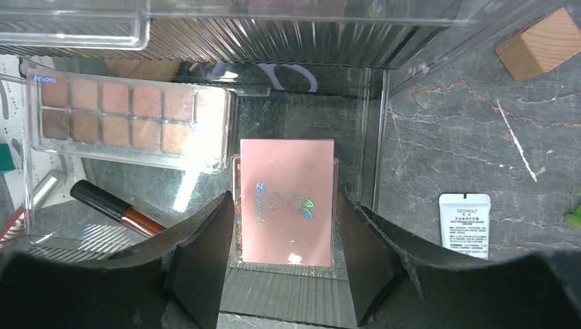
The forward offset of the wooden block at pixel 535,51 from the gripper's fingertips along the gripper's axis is ten centimetres.
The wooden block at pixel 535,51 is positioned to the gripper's right.
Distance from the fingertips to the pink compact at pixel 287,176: two centimetres.
